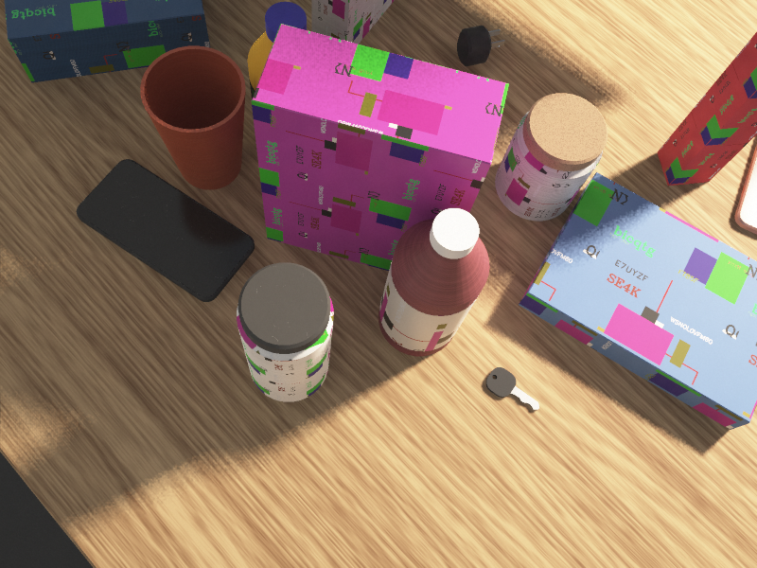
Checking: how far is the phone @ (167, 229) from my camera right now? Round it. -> approx. 0.64 m
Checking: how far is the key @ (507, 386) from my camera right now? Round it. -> approx. 0.62 m
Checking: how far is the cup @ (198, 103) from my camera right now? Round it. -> approx. 0.64 m
